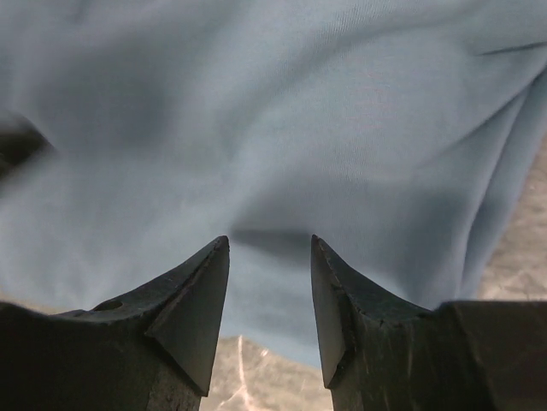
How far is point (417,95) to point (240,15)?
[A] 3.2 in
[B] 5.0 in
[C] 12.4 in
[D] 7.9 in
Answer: [A]
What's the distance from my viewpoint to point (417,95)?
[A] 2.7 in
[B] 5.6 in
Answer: [B]
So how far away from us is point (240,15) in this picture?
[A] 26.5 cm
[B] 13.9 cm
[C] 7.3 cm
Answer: [B]
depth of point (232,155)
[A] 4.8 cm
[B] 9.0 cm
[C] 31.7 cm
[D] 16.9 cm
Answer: [D]
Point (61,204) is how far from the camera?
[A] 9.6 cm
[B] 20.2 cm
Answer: [B]
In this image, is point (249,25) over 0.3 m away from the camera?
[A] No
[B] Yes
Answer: [A]
